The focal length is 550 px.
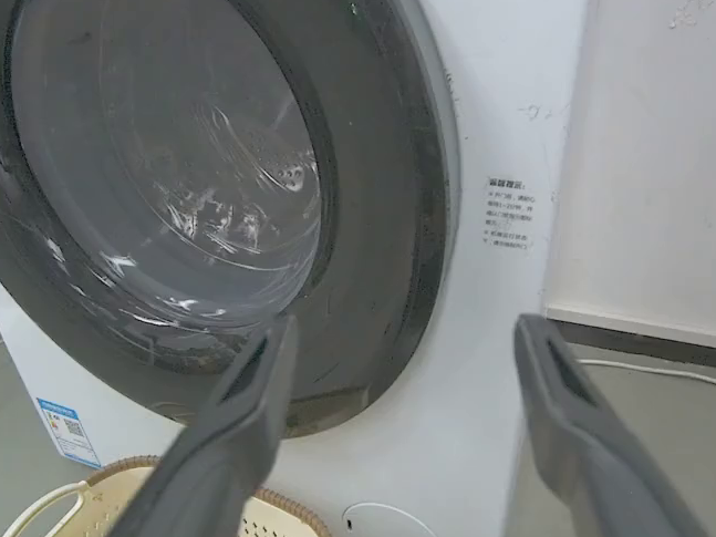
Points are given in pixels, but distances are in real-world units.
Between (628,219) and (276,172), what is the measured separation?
2.022 ft

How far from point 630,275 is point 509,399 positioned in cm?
57.4

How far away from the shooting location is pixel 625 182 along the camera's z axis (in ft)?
2.645

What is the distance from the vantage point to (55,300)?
1.727 feet

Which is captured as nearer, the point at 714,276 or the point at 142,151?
the point at 142,151

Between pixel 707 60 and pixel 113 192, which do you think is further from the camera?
pixel 707 60

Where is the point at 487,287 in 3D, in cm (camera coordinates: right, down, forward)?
(8.9, 1.3, 37.0)

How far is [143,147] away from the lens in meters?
0.503

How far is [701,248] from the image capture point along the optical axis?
803 mm

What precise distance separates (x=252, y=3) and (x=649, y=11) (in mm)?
604

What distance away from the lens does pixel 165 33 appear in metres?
0.429

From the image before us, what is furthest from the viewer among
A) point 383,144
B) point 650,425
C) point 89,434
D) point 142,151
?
point 650,425

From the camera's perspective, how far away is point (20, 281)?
53.5 centimetres

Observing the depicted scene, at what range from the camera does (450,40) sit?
0.310m

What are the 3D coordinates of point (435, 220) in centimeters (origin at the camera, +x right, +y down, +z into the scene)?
(4.5, -2.7, 31.6)

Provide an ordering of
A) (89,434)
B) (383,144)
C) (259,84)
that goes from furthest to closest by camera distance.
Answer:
(89,434) → (259,84) → (383,144)

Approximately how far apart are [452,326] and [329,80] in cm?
18.9

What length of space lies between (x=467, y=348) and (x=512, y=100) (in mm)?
179

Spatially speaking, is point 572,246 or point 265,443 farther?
point 572,246

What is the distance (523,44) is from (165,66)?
288mm

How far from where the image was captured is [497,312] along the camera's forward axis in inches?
14.77

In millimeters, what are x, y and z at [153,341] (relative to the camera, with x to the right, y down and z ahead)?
(-187, 67, 507)

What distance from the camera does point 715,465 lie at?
0.713 meters
